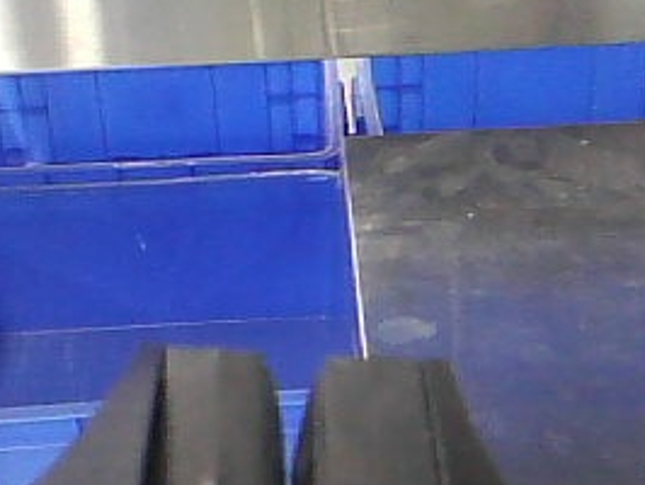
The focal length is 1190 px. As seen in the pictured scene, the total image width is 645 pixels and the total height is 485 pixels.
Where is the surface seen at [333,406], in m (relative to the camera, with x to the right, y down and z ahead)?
(0.001, 0.014, 0.105)

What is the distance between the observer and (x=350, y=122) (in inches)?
47.16

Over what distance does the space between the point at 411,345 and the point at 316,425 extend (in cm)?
37.2

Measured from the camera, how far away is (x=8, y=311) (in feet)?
3.81

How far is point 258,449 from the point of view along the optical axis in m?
0.10

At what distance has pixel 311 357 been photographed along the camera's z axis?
114.0 centimetres

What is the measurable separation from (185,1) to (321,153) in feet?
1.73

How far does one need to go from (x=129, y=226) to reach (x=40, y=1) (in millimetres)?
545

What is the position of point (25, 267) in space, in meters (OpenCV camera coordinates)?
(-0.284, 0.024, 1.136)

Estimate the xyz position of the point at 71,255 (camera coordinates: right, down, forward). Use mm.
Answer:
(-239, 13, 1131)

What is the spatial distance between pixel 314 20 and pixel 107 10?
0.340ft

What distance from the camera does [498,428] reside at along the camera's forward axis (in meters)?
0.43

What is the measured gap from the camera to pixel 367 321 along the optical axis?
0.49 meters

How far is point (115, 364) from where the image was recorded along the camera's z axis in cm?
113.0

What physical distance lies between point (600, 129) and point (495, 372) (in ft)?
0.69

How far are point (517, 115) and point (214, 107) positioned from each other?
0.36m

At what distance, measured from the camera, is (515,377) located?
457 millimetres

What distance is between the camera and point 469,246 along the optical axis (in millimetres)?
534
